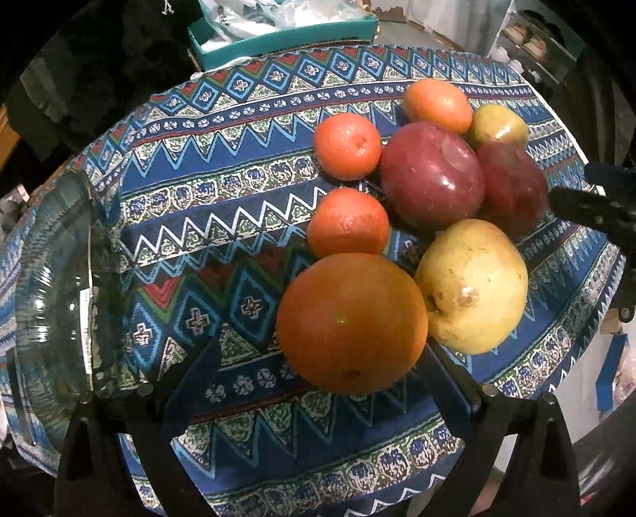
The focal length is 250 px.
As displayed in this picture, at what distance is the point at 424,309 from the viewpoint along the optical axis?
0.298 feet

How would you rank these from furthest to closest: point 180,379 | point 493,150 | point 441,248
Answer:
point 493,150 → point 441,248 → point 180,379

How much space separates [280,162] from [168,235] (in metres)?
0.10

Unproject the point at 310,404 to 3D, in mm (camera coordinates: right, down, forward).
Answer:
(-3, 75, 119)

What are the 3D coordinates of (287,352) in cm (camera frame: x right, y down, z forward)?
(-1.1, 3.3, 9.2)

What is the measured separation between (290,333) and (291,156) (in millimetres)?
134

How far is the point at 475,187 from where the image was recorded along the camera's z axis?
0.11 m

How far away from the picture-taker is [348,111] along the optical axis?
0.609ft

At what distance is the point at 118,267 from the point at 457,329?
7.63 inches

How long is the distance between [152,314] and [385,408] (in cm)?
14.5

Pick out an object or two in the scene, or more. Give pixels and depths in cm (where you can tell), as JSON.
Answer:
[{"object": "large orange", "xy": [352, 322], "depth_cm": 8.1}, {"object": "yellow pear", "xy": [473, 284], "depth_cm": 8.4}, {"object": "clear glass bowl", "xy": [52, 302]}]

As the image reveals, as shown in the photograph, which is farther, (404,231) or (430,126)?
(404,231)

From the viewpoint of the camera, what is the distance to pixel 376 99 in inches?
7.54

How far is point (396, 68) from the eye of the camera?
0.637 feet

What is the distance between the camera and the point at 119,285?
117mm

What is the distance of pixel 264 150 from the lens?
0.552ft

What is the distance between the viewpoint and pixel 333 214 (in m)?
0.12
